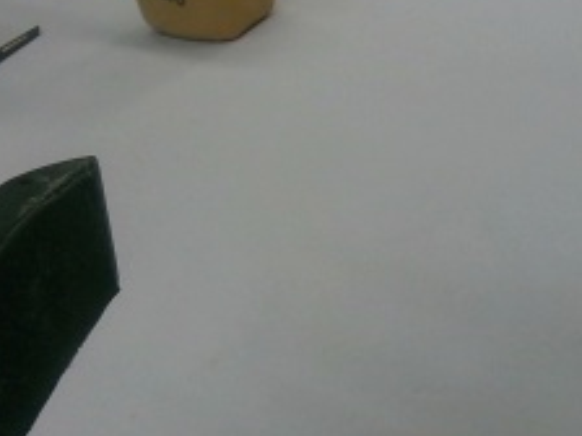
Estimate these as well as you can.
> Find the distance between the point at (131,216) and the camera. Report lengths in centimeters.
22.9cm.
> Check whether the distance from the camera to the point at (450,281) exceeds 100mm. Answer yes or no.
Yes.
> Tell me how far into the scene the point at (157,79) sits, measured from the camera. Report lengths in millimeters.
318mm.
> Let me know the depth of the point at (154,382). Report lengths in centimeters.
16.9cm.
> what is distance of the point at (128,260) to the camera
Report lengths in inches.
8.3in.
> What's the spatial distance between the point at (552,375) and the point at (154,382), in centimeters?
11.0cm.
